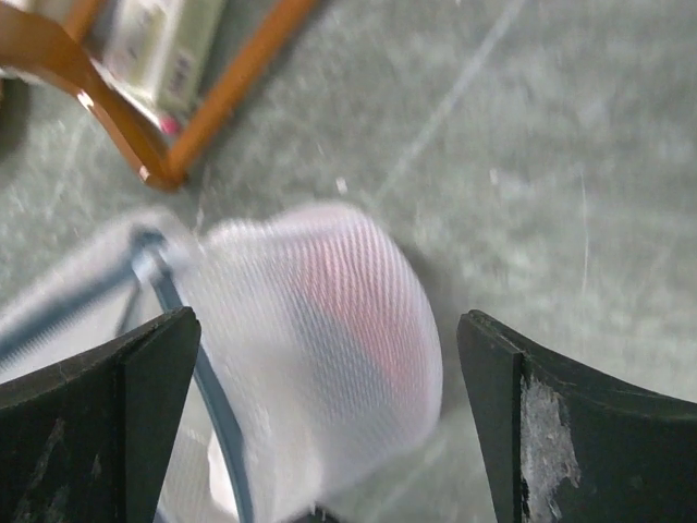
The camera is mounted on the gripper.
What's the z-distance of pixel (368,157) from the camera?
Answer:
~305 millimeters
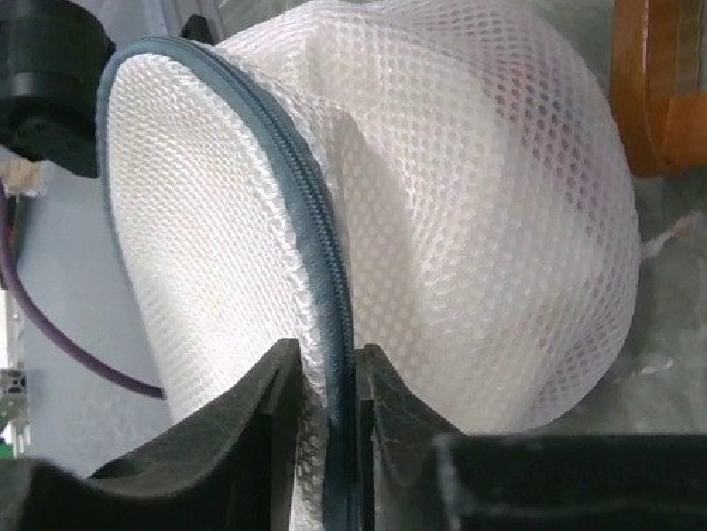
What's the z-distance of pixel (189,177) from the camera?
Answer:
~190 millimeters
